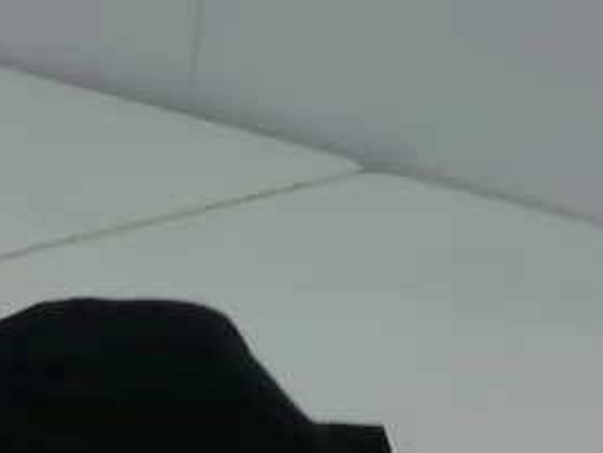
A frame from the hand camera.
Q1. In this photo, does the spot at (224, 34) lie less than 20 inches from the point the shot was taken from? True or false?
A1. false

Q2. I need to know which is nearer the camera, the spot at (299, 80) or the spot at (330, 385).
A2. The spot at (330, 385), I think.

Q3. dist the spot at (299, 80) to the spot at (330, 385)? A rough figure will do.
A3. Just about 19 inches.

